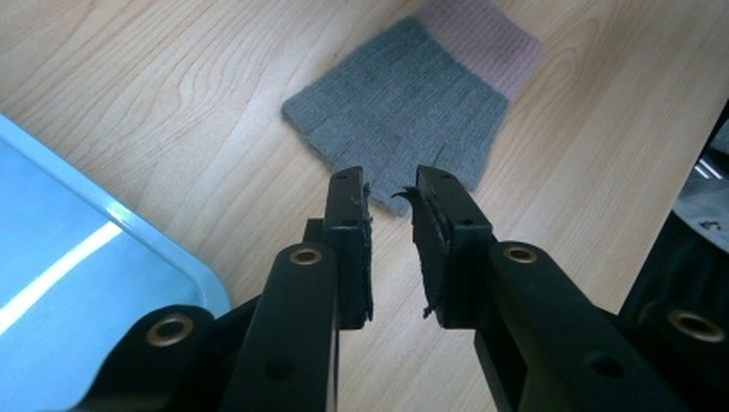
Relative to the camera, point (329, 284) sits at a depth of 0.068 m.
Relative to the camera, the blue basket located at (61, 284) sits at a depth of 0.174 m.
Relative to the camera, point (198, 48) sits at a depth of 0.215 m.
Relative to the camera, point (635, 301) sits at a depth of 0.231 m.
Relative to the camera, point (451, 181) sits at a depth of 0.102 m.
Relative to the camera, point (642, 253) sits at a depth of 0.239 m.
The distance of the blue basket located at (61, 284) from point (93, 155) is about 0.065 m.
